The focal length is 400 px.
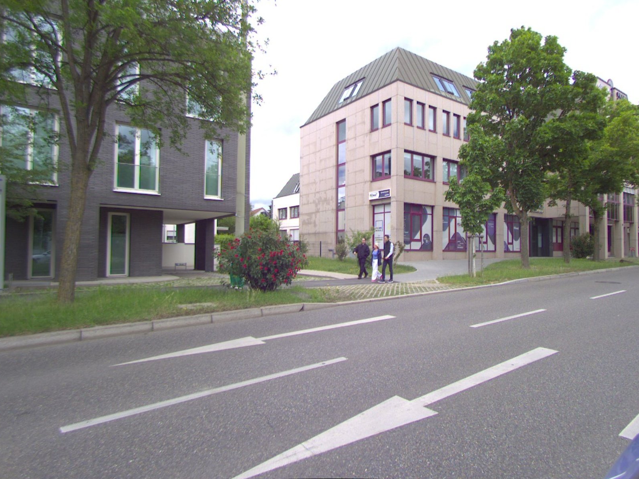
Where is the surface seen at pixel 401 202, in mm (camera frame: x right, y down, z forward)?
(5121, -2219, 24545)

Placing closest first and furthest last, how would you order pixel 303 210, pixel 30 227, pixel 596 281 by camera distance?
pixel 596 281 → pixel 30 227 → pixel 303 210

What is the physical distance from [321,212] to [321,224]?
969 millimetres

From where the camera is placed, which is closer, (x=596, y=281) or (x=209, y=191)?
(x=596, y=281)

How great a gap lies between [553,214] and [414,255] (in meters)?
17.2

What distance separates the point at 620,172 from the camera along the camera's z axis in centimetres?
2326

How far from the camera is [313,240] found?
3262 centimetres

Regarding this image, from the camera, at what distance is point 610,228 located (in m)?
42.5

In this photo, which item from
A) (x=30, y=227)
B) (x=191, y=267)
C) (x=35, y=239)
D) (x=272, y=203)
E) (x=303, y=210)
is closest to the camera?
(x=35, y=239)

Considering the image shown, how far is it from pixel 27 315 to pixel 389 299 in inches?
278

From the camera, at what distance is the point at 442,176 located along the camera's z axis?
26702 millimetres

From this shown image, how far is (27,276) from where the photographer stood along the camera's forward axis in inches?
620

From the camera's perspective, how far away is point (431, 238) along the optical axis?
26651 mm

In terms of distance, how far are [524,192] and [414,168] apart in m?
12.5

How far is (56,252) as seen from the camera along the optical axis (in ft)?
48.9

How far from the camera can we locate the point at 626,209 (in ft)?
119

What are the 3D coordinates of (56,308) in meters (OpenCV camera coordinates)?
(-4.22, 1.07, 6.56)

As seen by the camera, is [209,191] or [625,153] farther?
[625,153]

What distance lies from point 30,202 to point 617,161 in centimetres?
2761

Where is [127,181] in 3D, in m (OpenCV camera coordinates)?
(-7.81, -2.30, 16.46)

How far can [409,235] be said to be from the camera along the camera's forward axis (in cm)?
2547

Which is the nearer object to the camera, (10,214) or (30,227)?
(10,214)

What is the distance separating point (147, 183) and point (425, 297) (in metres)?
12.5
